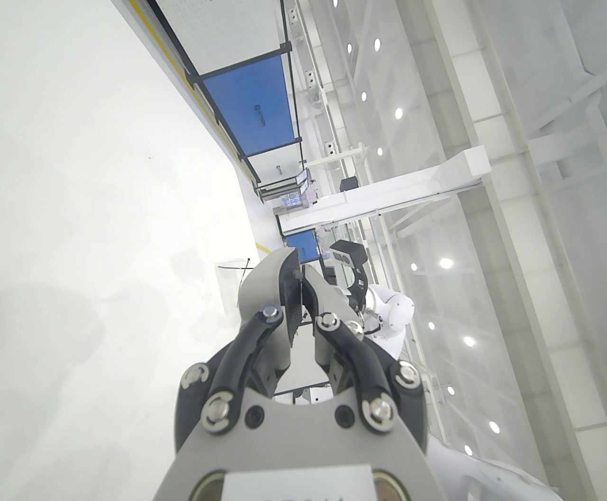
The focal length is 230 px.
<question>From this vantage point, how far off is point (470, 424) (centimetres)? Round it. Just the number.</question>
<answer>371</answer>
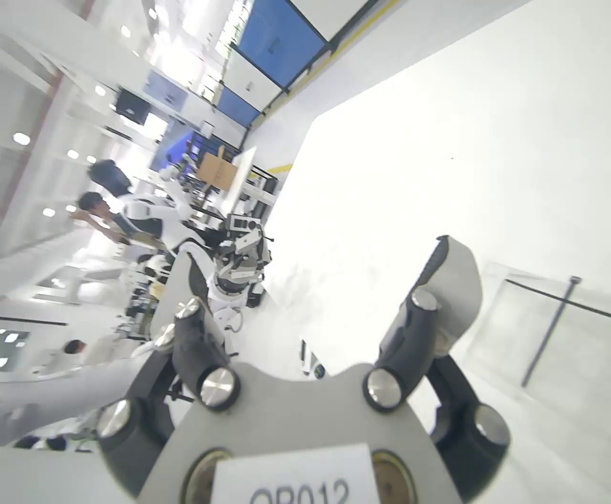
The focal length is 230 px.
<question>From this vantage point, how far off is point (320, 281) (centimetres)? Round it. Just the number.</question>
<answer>43</answer>
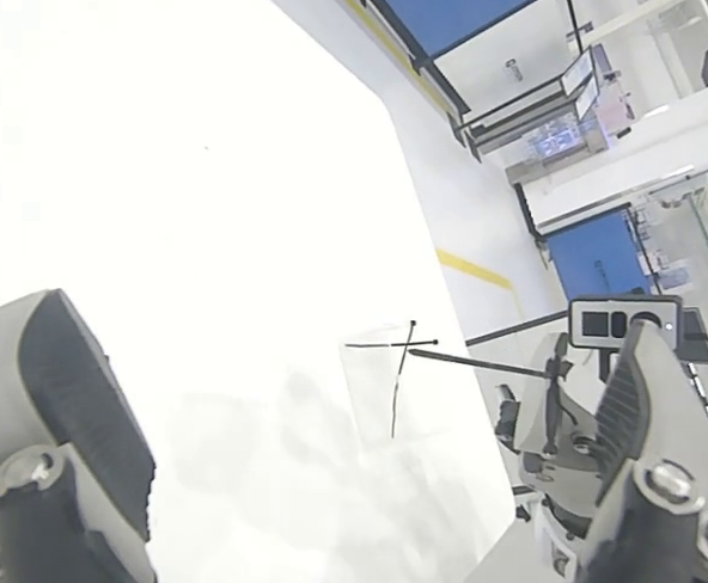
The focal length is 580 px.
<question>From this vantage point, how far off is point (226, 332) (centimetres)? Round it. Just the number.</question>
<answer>32</answer>
